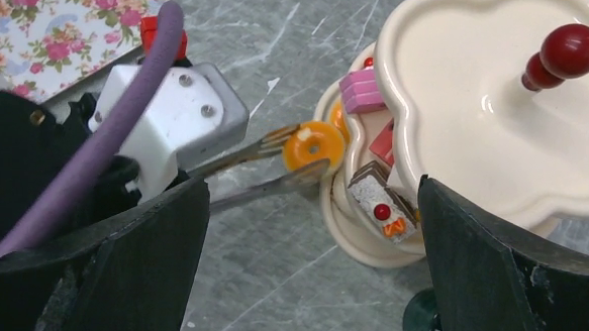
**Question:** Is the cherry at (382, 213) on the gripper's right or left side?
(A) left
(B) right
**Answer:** (B) right

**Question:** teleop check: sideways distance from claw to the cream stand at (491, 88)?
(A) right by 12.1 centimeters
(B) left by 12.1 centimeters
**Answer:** (A) right by 12.1 centimeters

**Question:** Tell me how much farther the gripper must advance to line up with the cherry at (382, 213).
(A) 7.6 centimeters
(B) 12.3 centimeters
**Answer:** (A) 7.6 centimeters

